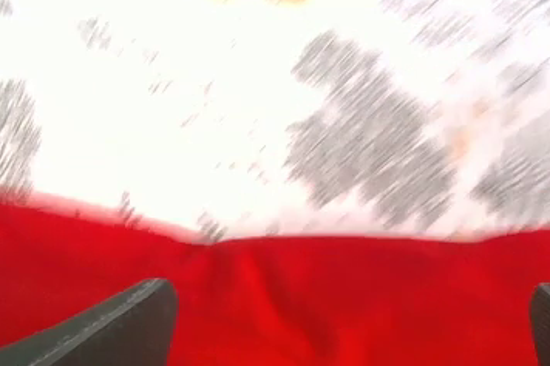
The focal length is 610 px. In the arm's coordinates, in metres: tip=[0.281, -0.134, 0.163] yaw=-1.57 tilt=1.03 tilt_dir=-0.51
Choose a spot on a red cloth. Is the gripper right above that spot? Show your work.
Red cloth: pixel (365, 357)
Where the gripper would land: (144, 257)
Gap right in the picture ≈ 0.097 m
Gap up in the picture ≈ -0.051 m
Picture right, in the arm's axes = (cos(yaw), sin(yaw)) = (cos(-1.57), sin(-1.57)) = (0.001, -1.000)
Picture up, in the arm's axes = (-sin(yaw), cos(yaw)) = (1.000, 0.001)
Move = gap right × picture right + gap up × picture up = 0.097 × (0.001, -1.000) + (-0.051) × (1.000, 0.001) = (-0.051, -0.097) m
Goal = tip + move = (0.281, -0.134) + (-0.051, -0.097) = (0.230, -0.231) m
Length of the move = √((-0.051)² + (-0.097)²) = 0.110 m
Lined up (within 0.02 m)? 0.110 ≥ 0.02, so no
